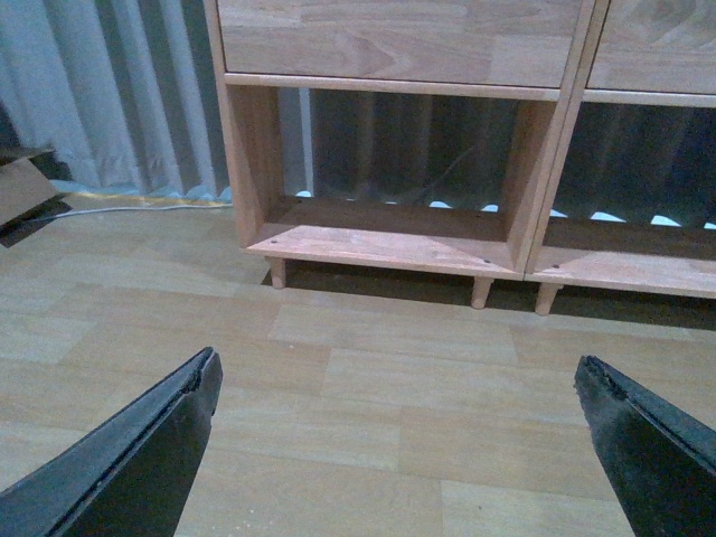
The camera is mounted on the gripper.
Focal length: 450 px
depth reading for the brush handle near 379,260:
Can't see any brush handle
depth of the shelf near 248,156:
892 mm
